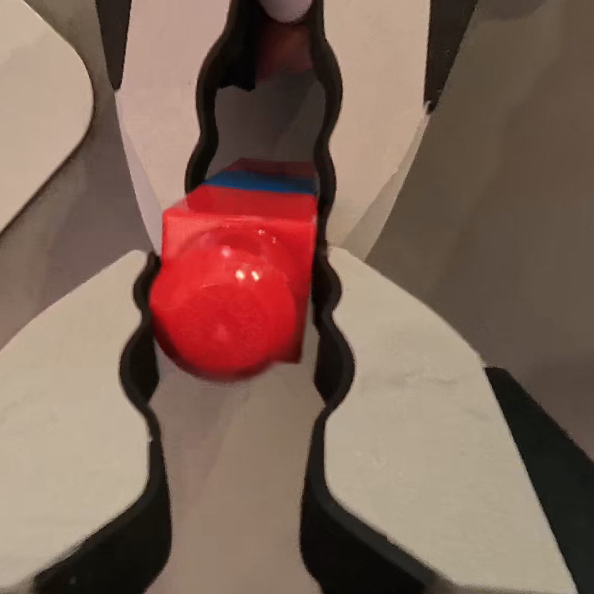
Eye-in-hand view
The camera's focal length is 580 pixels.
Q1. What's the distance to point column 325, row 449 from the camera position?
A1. Around 0.078 m

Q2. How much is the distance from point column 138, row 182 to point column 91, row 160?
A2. Around 0.112 m

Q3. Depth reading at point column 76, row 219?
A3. Around 0.253 m

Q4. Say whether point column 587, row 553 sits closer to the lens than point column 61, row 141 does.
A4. Yes

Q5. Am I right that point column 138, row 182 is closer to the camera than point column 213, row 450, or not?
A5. Yes

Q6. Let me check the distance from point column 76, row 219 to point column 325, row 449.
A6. Around 0.211 m

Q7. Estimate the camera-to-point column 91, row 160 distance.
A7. Around 0.251 m

